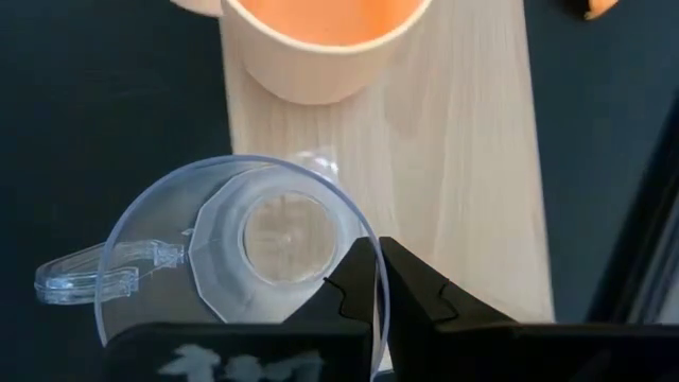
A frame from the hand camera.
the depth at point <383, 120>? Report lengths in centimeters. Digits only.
21.2
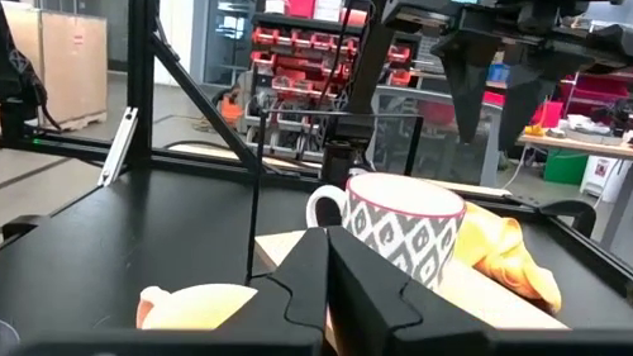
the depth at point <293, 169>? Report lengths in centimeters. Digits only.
77.8
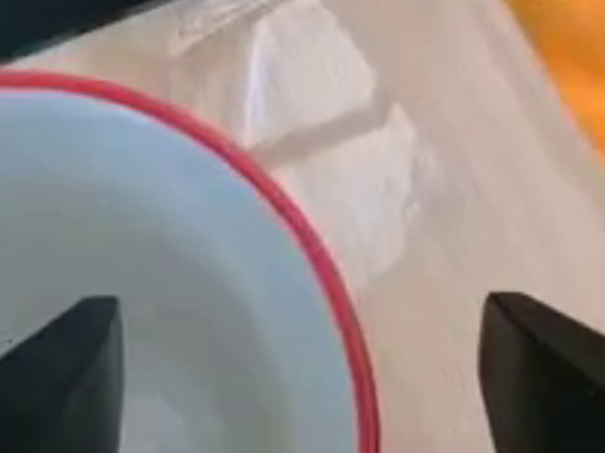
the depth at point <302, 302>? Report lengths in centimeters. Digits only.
10.7
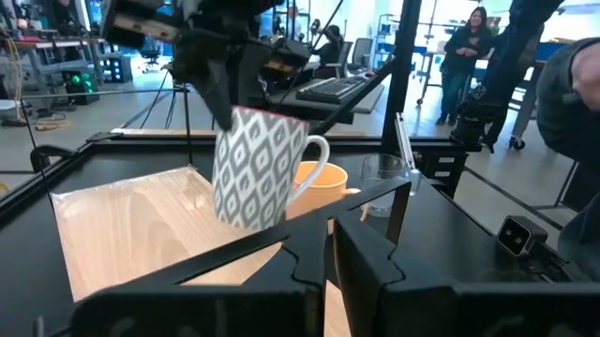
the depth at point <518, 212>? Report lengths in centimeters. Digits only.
247.3
